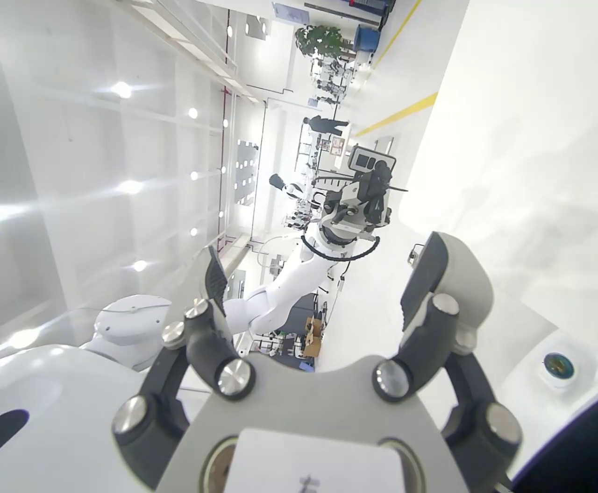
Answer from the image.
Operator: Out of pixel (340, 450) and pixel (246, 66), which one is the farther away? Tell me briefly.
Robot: It's pixel (246, 66).
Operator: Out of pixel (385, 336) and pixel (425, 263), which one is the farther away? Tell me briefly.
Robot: It's pixel (385, 336).
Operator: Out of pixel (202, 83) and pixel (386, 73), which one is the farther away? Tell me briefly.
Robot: It's pixel (202, 83).
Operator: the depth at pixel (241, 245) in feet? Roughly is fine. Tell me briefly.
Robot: 24 feet from the camera.
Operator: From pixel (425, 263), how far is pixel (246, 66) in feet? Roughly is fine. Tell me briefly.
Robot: I get 26 feet.
